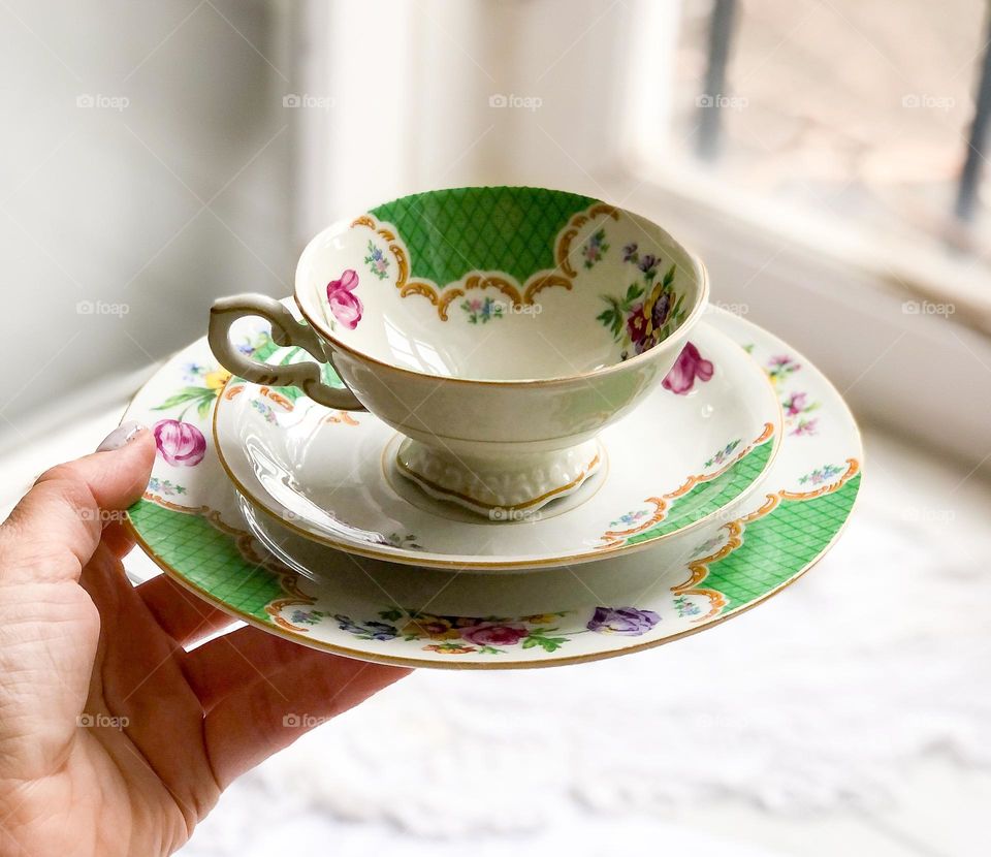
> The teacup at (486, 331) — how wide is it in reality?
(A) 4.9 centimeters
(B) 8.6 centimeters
B
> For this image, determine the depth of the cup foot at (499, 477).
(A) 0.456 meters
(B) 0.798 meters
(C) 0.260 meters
A
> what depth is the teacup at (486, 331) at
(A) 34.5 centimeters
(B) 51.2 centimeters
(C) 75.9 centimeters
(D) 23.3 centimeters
B
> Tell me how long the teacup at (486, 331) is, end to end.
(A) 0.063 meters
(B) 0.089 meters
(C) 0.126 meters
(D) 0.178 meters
C
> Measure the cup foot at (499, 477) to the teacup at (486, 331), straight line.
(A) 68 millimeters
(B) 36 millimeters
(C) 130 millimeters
A
